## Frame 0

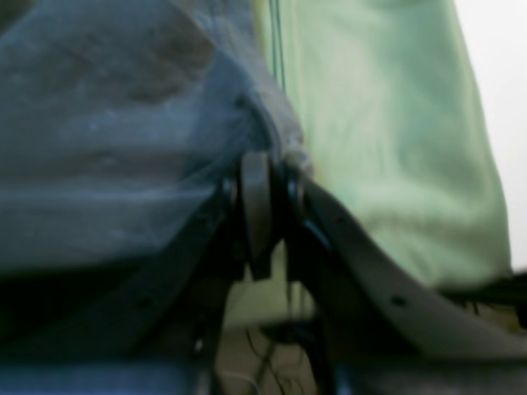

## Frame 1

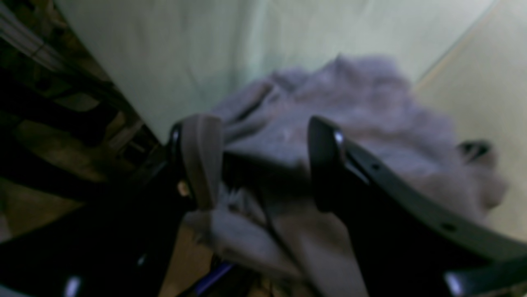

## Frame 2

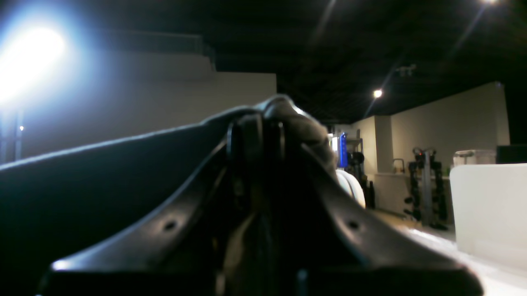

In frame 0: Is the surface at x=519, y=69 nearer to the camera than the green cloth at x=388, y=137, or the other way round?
green cloth at x=388, y=137

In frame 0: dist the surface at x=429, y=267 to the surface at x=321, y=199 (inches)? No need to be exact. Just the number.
6

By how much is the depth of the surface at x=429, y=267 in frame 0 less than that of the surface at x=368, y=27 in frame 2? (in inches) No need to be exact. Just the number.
120

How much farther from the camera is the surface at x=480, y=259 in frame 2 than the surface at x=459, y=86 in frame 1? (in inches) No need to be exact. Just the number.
34

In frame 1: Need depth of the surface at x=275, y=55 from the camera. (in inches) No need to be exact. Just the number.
10

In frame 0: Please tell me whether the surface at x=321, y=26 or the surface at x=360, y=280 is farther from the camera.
surface at x=321, y=26

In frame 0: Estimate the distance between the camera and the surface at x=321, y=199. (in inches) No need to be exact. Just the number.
4

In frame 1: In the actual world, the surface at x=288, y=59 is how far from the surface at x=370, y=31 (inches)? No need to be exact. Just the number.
4

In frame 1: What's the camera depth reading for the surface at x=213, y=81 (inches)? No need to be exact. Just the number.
10

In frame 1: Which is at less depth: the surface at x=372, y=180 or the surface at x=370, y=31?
surface at x=372, y=180

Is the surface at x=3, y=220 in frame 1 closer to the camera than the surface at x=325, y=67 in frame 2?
yes

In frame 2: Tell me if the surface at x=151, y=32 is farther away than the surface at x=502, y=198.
yes

